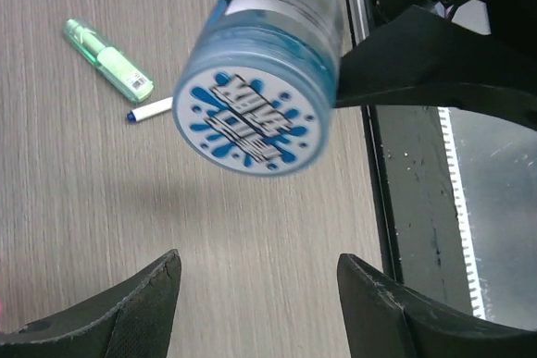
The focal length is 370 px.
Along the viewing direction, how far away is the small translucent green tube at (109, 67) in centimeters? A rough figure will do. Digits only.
31

